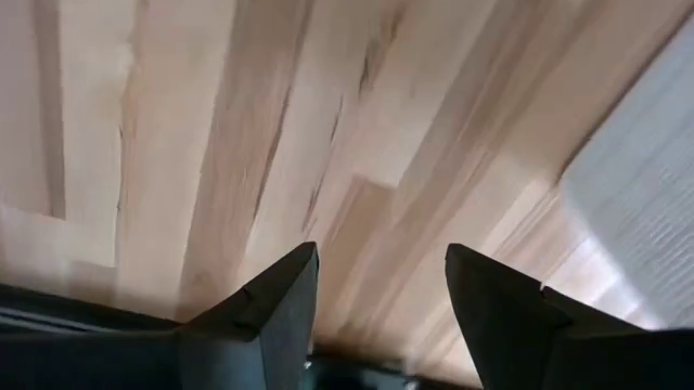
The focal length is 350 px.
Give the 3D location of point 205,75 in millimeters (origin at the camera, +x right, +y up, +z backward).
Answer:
(-88, 73, -209)

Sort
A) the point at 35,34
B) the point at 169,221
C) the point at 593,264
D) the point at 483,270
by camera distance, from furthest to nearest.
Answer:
1. the point at 593,264
2. the point at 169,221
3. the point at 35,34
4. the point at 483,270

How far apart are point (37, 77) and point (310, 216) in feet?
0.61

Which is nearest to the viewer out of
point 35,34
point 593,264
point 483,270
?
point 483,270

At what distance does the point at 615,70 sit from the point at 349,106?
16.5 cm

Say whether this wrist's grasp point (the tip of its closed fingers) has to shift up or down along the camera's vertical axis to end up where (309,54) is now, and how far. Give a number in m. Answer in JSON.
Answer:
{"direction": "up", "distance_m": 0.102}

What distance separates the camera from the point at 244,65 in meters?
0.21

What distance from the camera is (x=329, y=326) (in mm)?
333

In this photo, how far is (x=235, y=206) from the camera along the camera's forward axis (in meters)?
0.26

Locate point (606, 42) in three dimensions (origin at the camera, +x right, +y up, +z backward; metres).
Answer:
(0.150, 0.091, -0.206)

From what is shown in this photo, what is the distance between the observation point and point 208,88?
213 millimetres

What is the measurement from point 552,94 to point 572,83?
0.042ft

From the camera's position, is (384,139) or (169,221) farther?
(169,221)

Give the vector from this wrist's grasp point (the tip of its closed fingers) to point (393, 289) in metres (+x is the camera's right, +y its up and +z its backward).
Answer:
(0.025, -0.064, -0.200)

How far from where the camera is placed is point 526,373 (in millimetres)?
66

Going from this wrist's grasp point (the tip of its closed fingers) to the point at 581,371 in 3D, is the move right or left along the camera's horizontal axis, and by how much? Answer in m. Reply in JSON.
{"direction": "right", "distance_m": 0.024}

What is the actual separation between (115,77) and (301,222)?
5.93 inches

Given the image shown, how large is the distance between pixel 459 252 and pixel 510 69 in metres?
0.16

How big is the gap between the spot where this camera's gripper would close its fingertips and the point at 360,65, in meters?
0.14

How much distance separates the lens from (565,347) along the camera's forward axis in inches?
2.17

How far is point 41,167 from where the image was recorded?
0.24 m

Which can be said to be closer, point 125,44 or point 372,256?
point 125,44

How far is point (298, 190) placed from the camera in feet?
0.83

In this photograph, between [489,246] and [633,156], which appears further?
[489,246]

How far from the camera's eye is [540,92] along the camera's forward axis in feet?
0.72

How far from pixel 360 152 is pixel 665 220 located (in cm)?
18.3

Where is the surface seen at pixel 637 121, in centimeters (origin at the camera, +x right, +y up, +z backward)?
(16.8, 4.4, -20.5)
